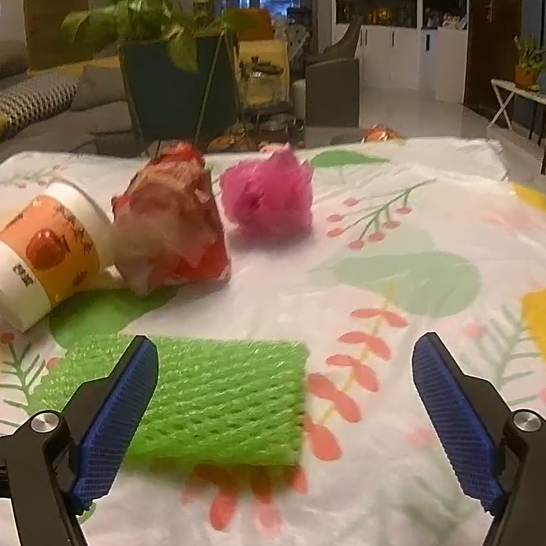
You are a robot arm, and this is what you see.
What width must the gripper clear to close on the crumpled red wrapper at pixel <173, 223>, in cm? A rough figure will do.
~6 cm.
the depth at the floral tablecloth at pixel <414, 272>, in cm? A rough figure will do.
~21 cm.
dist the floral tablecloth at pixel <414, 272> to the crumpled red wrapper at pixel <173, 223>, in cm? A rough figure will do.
~13 cm.
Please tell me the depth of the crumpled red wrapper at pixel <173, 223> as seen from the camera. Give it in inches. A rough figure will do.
~8 in.
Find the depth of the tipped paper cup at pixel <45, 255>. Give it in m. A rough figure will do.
~0.19 m.
